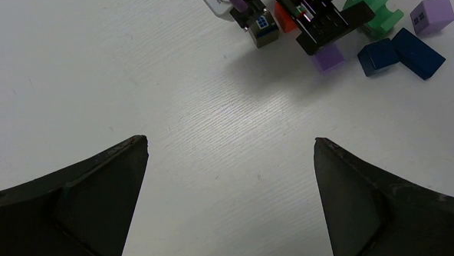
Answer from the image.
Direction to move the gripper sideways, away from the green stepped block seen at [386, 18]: left.
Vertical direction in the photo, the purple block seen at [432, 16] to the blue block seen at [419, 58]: down.
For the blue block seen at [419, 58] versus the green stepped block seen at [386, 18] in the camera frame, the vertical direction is down.
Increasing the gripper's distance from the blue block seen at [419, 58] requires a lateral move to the left.
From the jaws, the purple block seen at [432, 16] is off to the right as seen in the photo.
